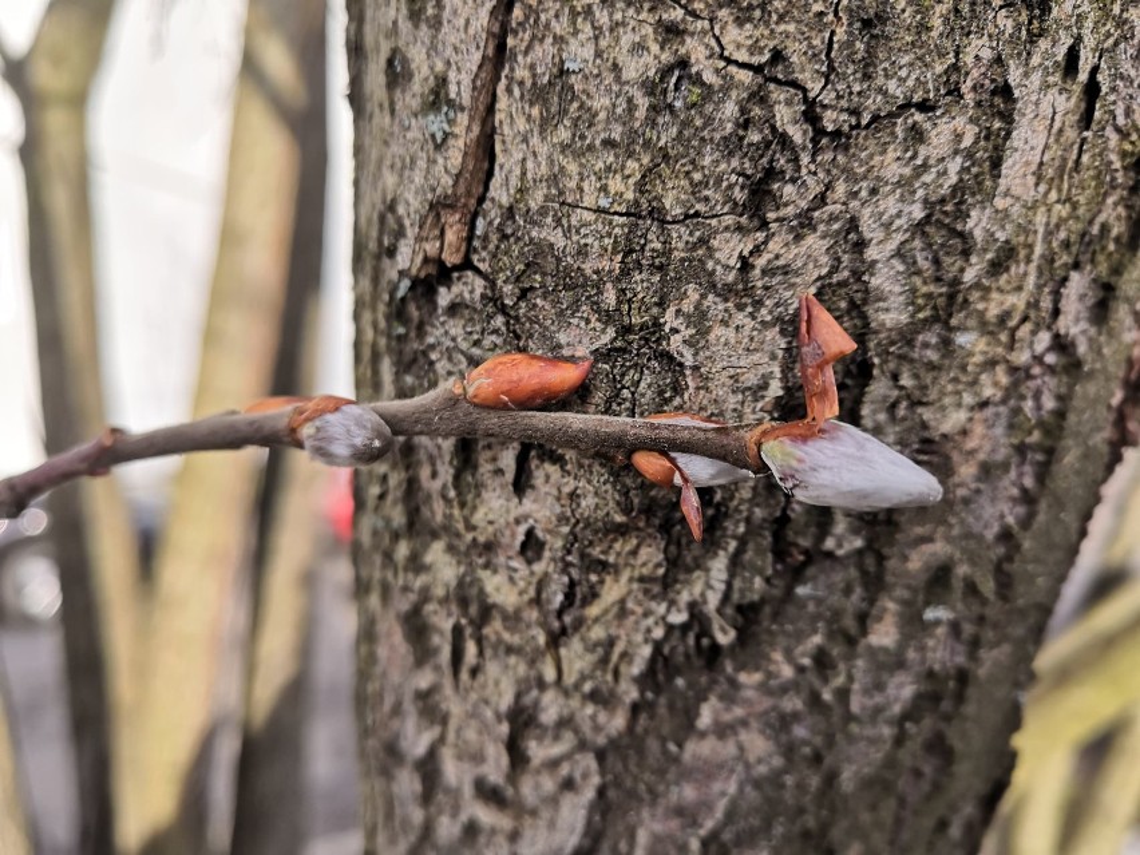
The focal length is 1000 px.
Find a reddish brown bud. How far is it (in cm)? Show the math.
Location: (523, 380)
Opposite edges: (463, 388), (589, 372)
Size in the image = sqrt((589 - 463)**2 + (388 - 372)**2) = 127 px
True size ~ 1.3 cm
Distance = focal length * true size / size in the image = 1000 * 1.3 / 127 = 10.2 cm
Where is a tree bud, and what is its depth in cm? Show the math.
Location: (847, 470)
Opposite edges: (760, 451), (941, 490)
Size in the image = sqrt((941 - 760)**2 + (490 - 451)**2) = 185 px
True size ~ 1.7 cm
Distance = focal length * true size / size in the image = 1000 * 1.7 / 185 = 9.2 cm
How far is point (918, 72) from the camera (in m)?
0.099
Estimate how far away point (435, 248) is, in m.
0.114
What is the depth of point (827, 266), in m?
0.105
